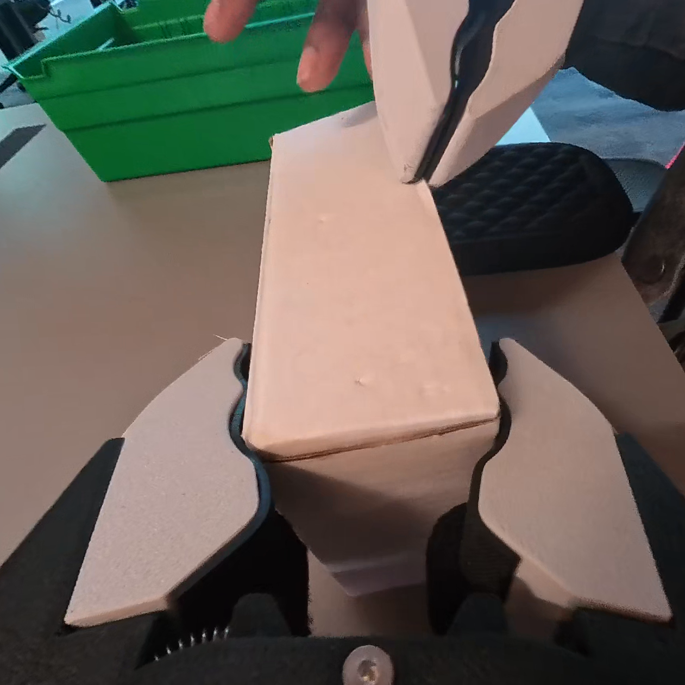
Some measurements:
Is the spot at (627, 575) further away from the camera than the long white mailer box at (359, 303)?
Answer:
no
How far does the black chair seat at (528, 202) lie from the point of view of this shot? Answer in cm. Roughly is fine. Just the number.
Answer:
28
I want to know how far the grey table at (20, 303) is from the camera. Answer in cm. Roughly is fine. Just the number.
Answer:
34
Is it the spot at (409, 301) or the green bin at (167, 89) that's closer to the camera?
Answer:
spot at (409, 301)
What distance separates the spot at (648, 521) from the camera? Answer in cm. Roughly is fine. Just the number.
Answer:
7
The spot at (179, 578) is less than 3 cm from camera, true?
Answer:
no
